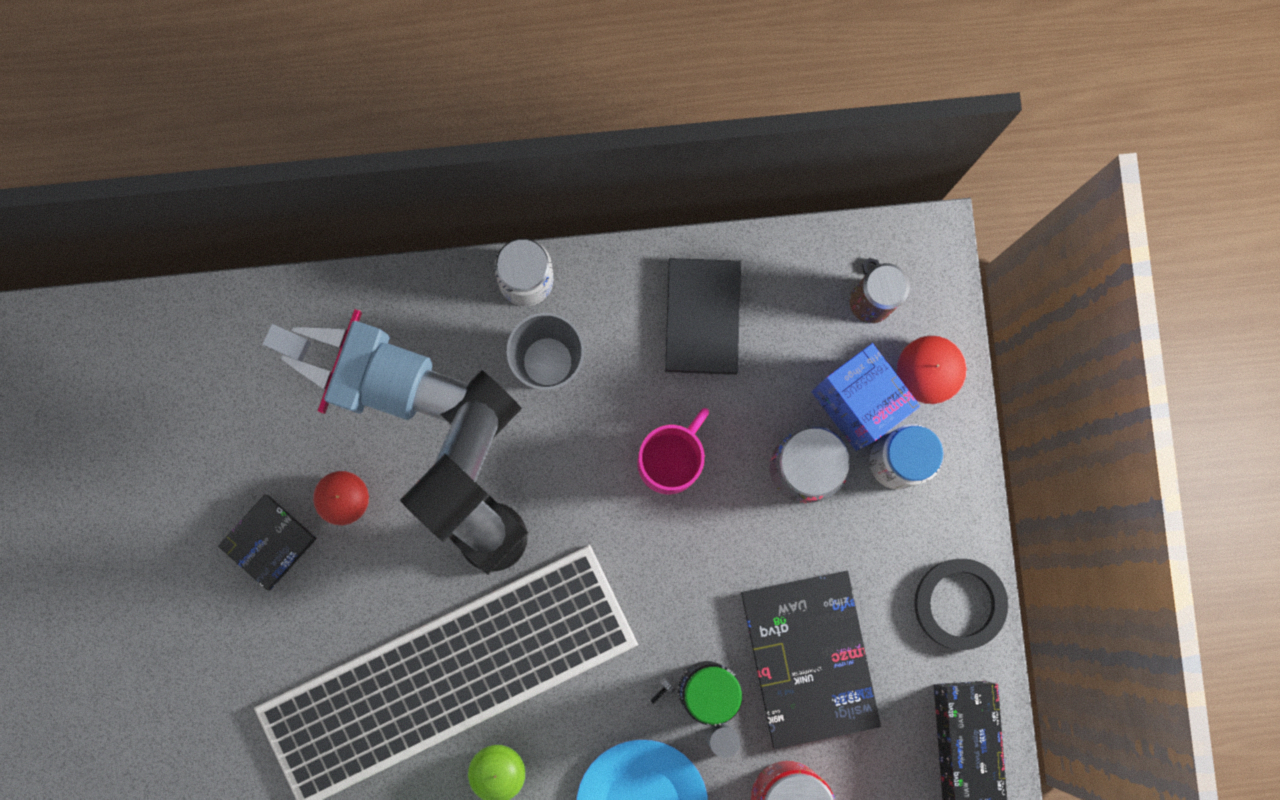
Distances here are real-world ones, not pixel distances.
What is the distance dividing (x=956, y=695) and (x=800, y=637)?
0.19 m

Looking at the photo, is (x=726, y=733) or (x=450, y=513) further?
(x=726, y=733)

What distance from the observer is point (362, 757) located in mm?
2362

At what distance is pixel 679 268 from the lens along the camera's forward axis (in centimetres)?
241.9

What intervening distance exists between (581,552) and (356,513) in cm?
26.6

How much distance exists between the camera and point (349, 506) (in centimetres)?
235.1

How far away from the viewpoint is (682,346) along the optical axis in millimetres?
2411

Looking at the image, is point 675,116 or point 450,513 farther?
point 675,116

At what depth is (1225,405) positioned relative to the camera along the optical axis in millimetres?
3125

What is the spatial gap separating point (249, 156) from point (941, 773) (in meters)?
1.46

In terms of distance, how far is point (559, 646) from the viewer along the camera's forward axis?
238.2 cm

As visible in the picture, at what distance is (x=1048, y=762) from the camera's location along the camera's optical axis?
9.965 feet

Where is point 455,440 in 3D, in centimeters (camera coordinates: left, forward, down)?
(19.1, 211.2, 4.2)

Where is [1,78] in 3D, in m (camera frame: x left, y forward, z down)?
(0.982, 3.132, -0.495)

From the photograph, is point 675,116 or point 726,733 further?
point 675,116

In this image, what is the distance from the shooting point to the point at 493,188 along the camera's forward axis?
232.1cm

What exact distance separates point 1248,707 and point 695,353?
120.6 cm
